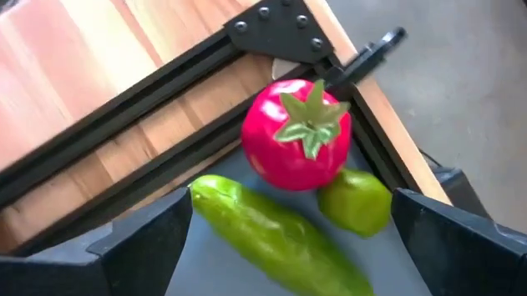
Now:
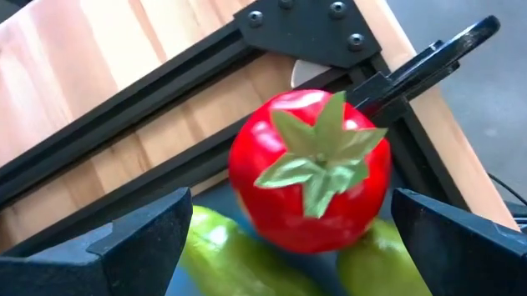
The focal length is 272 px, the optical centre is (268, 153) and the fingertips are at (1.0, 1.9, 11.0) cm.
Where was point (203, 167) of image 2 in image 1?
[204, 148]
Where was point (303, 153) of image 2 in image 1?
[299, 120]
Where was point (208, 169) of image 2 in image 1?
[209, 149]
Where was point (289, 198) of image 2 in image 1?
[292, 148]
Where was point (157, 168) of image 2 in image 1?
[162, 154]
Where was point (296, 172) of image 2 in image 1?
[295, 132]
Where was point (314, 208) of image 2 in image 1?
[310, 153]
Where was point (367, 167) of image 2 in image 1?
[339, 127]
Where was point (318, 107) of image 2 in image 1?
[305, 90]
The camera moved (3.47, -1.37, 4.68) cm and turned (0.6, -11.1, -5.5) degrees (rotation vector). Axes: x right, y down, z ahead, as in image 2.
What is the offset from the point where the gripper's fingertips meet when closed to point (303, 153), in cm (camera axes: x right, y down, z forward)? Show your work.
Same point in image 1: (299, 120)
Lens distortion: small
Corrected for the turn = (299, 120) rotated by (-0.6, 11.1, 5.5) degrees = (357, 127)
Parallax in x = 357 - 303 = 54 px
Pixels from centre = 357 - 268 = 89 px
Depth = (focal length * move right - pixels from centre * move ahead) / parallax = (272 * 3.47 - 89 * 4.68) / 54 = (943.84 - 416.52) / 54 = 527.32 / 54 = 9.8 cm
Right of the camera = (x - centre x) * depth / focal length = (303 - 268) * 9.8 / 272 = 1.3 cm
Down from the camera = (y - centre y) * depth / focal length = (153 - 153) * 9.8 / 272 = 0.0 cm
From the fingertips = (right, down, depth) - fingertips = (1.3, 0.0, 9.8) - (1.0, 1.9, 11.0) = (0.3, -1.9, -1.2) cm
Between the fingers? no
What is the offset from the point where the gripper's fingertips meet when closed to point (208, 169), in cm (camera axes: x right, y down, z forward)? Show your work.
Same point in image 1: (209, 149)
Lens distortion: small
Corrected for the turn = (209, 149) rotated by (-0.6, 11.1, 5.5) degrees = (263, 149)
Parallax in x = 263 - 208 = 55 px
Pixels from centre = 263 - 268 = -5 px
Depth = (focal length * move right - pixels from centre * move ahead) / parallax = (272 * 3.47 - (-5) * 4.68) / 55 = (943.84 - (-23.4)) / 55 = 967.24 / 55 = 17.6 cm
Right of the camera = (x - centre x) * depth / focal length = (208 - 268) * 17.6 / 272 = -3.9 cm
Down from the camera = (y - centre y) * depth / focal length = (169 - 153) * 17.6 / 272 = 1.0 cm
From the fingertips = (right, down, depth) - fingertips = (-3.9, 1.0, 17.6) - (1.0, 1.9, 11.0) = (-4.9, -0.9, 6.6) cm
Between the fingers? no
